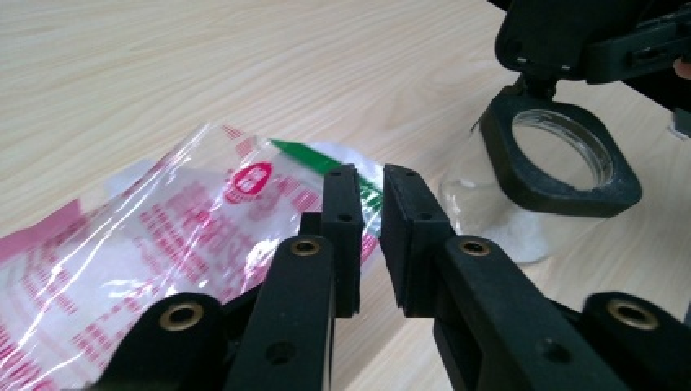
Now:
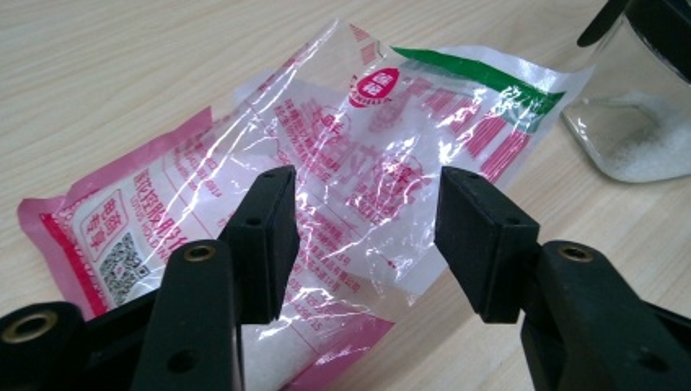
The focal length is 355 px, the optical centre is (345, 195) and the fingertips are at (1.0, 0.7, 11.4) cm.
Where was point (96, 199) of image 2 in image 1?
out of view
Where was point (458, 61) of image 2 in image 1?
[325, 160]
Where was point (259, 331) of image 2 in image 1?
out of view
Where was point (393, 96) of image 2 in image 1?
[264, 194]
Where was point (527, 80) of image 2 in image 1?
[378, 185]
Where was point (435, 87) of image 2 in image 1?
[302, 187]
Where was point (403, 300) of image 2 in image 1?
out of view
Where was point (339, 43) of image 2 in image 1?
[212, 143]
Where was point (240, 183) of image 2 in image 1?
[98, 295]
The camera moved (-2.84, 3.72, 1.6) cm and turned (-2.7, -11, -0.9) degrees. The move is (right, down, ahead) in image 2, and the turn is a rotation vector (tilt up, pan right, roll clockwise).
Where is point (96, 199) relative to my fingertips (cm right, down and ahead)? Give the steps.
In image 1: out of view, so can't triangulate
Depth ≈ 15.8 cm
Right of the camera = (x − centre x) × depth ÷ focal length = (96 − 345) × 15.8 ÷ 355 = -11.1 cm
Down from the camera = (y − centre y) × depth ÷ focal length = (199 − 195) × 15.8 ÷ 355 = 0.2 cm
From the fingertips = (right, down, depth) − fingertips = (-11.1, 0.2, 15.8) − (1.0, 0.7, 11.4) = (-12.1, -0.5, 4.4) cm
Would closing now pinch that exact spot? no
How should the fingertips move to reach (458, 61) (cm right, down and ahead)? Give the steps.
In image 1: (325, 160)
Lens distortion: small
Without the rotation = (325, 160) rotated by (2.7, 11, 0.9) degrees = (394, 143)
Shift in y = 143 − 61 = 82 px
Pixels from centre = 143 − 195 = -52 px
Depth = (focal length × move down − pixels from centre × move ahead) ÷ shift = (355 × 3.72 − (-52) × 1.6) ÷ 82 = (1320.6 − (-83.2)) ÷ 82 = 1403.8 ÷ 82 = 17.1 cm
Right of the camera = (x − centre x) × depth ÷ focal length = (458 − 345) × 17.1 ÷ 355 = 5.4 cm
Down from the camera = (y − centre y) × depth ÷ focal length = (61 − 195) × 17.1 ÷ 355 = -6.5 cm
From the fingertips = (right, down, depth) − fingertips = (5.4, -6.5, 17.1) − (1.0, 0.7, 11.4) = (4.4, -7.2, 5.7) cm
Would closing now pinch that exact spot? no
